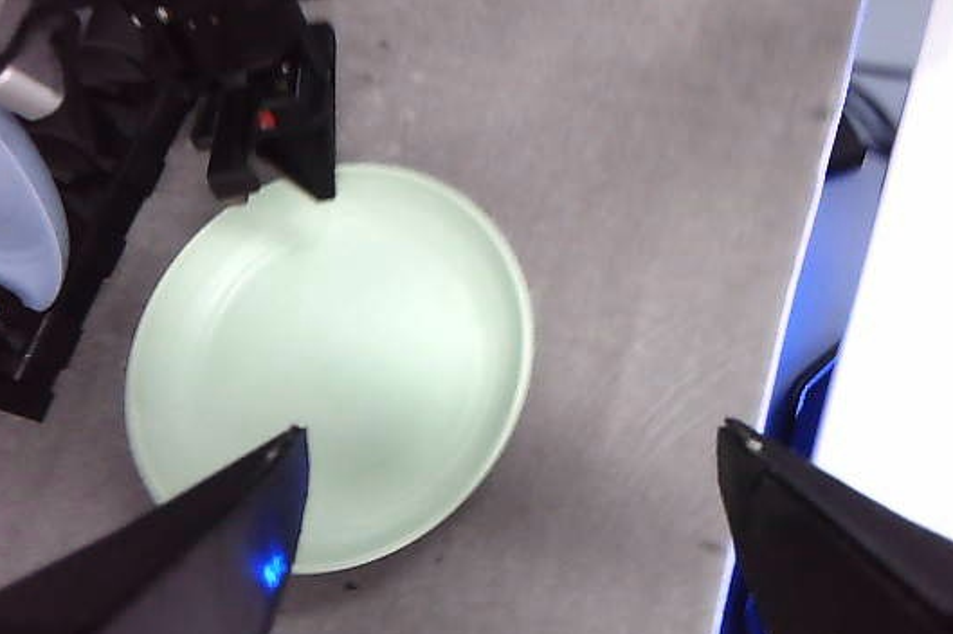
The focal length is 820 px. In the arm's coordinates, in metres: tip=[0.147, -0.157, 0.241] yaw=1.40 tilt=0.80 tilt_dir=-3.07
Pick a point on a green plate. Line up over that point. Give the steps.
Green plate: pixel (330, 355)
Where the gripper would land: (654, 568)
Gap right in the image ≈ -0.152 m
Gap up in the image ≈ 0.104 m
Image right, in the arm's axes = (cos(yaw), sin(yaw)) = (cos(1.40), sin(1.40)) = (0.170, 0.985)
Image up, in the arm's axes = (-sin(yaw), cos(yaw)) = (-0.985, 0.170)
Move = gap right × image right + gap up × image up = -0.152 × (0.170, 0.985) + 0.104 × (-0.985, 0.170) = (-0.128, -0.132) m
Target = tip + move = (0.147, -0.157) + (-0.128, -0.132) = (0.019, -0.289) m
Length of the move = √((-0.128)² + (-0.132)²) = 0.184 m
Lined up already (within 0.02 m)? 0.184 ≥ 0.02, so no
